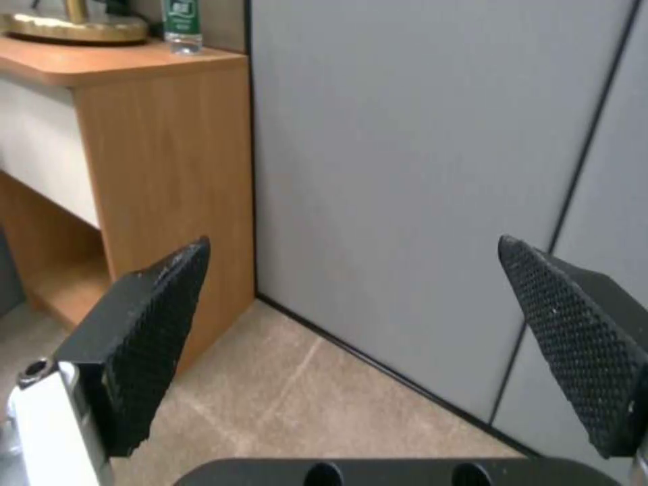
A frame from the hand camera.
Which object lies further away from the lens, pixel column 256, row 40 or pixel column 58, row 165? Pixel column 256, row 40 is further.
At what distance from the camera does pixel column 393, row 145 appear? It's roughly 564 mm from the lens.
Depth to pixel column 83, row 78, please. Estimated at 398 mm.
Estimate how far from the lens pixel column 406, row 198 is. Pixel column 406, row 198 sits about 583 mm away.
